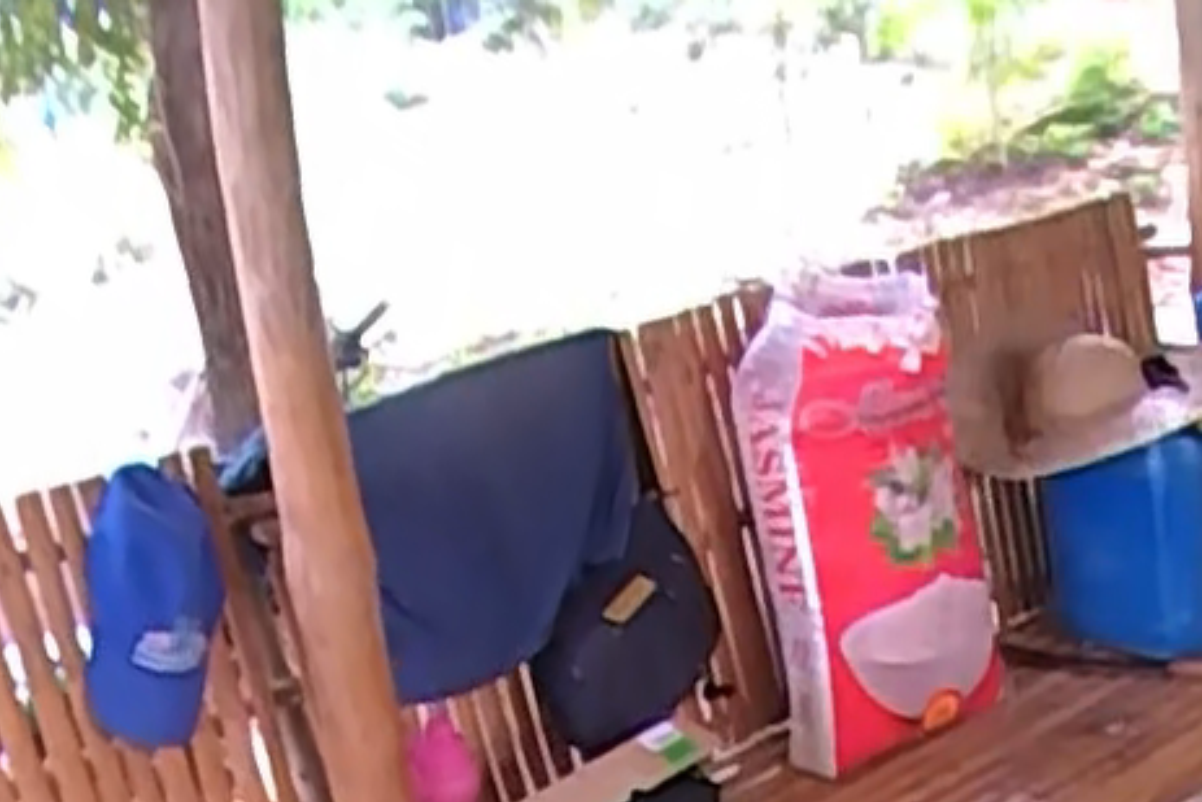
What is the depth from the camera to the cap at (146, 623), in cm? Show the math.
Edge pixels: (153, 466), (153, 749)
Physical size parallel to the image plane ~ 30.7 cm
Apparent size = 749 - 466 = 283 px
Focal length ~ 1660 px
Distance from the camera = focal length * physical size / apparent size = 1660 * 30.7 / 283 = 180.1 cm
